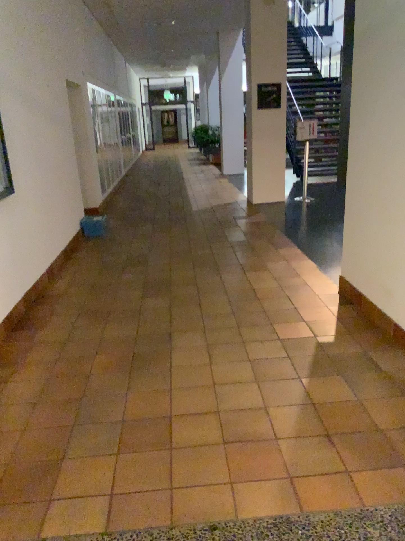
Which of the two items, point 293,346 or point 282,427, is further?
point 293,346

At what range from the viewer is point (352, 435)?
6.97 feet

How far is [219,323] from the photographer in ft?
11.3

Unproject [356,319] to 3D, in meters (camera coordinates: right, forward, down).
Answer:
(1.15, 3.34, 0.41)

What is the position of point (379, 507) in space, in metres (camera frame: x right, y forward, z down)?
(0.69, 1.74, 0.94)

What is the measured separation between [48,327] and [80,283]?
99 centimetres

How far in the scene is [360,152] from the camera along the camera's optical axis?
3.31m

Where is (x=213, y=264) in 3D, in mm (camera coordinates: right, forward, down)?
(124, 4836, -4)

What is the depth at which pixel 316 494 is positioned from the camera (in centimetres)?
181

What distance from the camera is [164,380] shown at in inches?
106

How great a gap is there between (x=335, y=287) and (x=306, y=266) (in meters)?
0.67

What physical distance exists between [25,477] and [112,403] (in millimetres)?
598

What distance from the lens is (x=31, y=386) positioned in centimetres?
271

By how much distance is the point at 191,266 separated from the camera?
4809 millimetres

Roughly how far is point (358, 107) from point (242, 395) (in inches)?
88.1

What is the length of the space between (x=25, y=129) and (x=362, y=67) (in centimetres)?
294

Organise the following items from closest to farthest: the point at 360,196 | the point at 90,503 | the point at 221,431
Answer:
the point at 90,503, the point at 221,431, the point at 360,196

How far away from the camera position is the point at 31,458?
82.7 inches

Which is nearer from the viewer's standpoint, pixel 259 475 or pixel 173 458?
pixel 259 475

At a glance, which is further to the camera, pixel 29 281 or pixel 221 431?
pixel 29 281

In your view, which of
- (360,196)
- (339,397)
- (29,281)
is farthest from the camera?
(29,281)

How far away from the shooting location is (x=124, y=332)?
3369 mm

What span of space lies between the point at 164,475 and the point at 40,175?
343cm
